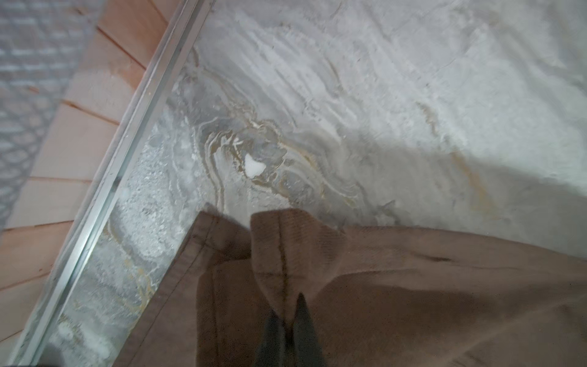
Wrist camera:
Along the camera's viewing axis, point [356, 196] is 19.3 centimetres out.
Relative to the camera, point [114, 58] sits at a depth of 20.3 centimetres.
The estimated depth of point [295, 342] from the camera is 6.7 centimetres.
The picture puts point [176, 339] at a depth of 19.5 centimetres.
